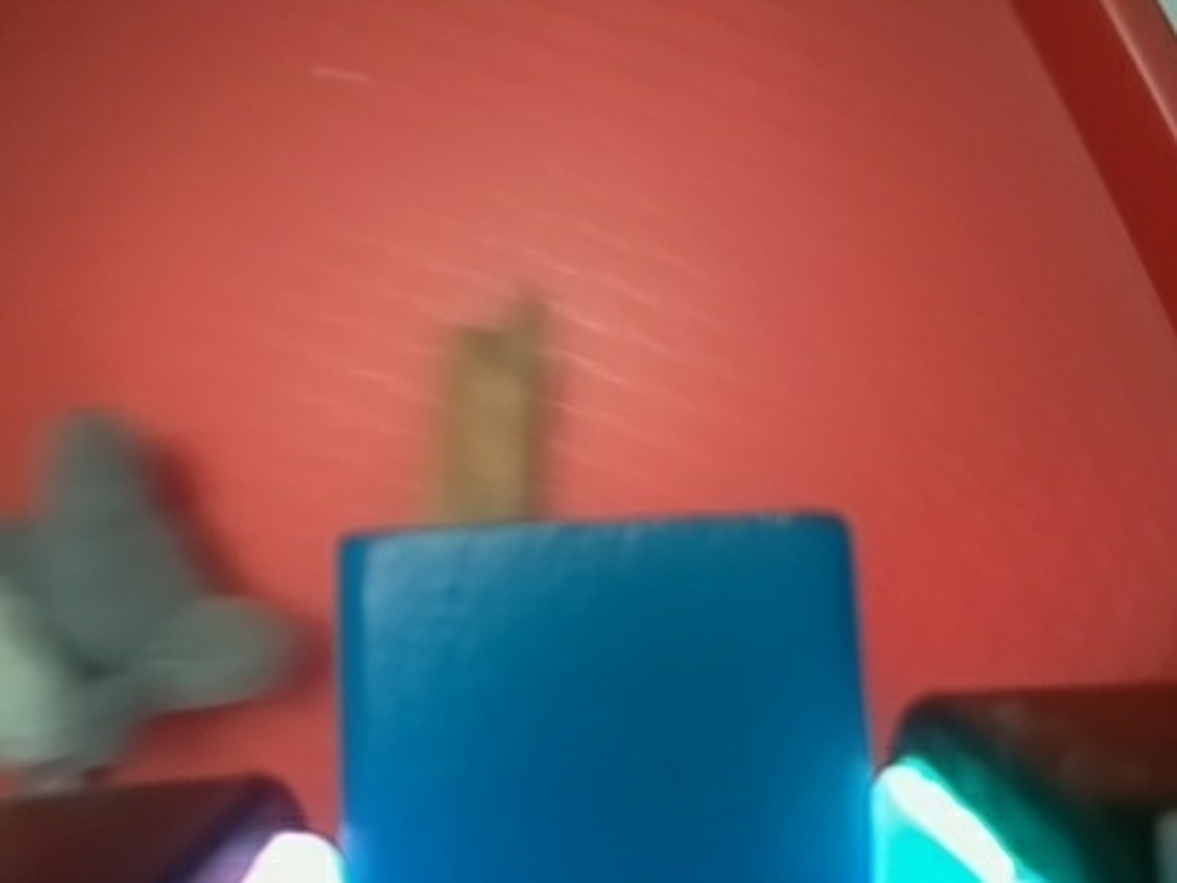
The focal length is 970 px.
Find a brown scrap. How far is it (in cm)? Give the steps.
Pixel: (493, 418)
Endpoints: (434, 406), (556, 414)
Apparent span = √((556 - 434)² + (414 - 406)²) = 122 px
Real span ≈ 2.4 cm
Depth = focal length · real span / apparent span = 970 · 2.4 / 122 = 19.1 cm
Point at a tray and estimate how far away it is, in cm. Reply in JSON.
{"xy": [887, 225], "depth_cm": 18.4}
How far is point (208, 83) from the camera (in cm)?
18.8
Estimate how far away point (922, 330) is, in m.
0.183
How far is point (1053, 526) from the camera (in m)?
0.181
